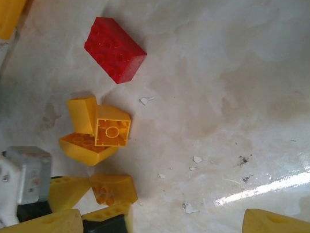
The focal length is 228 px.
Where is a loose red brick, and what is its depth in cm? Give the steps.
Location: (115, 49)
Edge pixels: (92, 27), (135, 72)
Span in pixels = √((135 - 92)² + (72 - 27)²) = 62 px
True span ≈ 5.1 cm
Distance from the camera = focal length · true span / span in pixels = 228 · 5.1 / 62 = 18.8 cm
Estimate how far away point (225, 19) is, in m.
0.154
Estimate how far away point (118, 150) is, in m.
0.255
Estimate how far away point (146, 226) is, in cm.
27.5
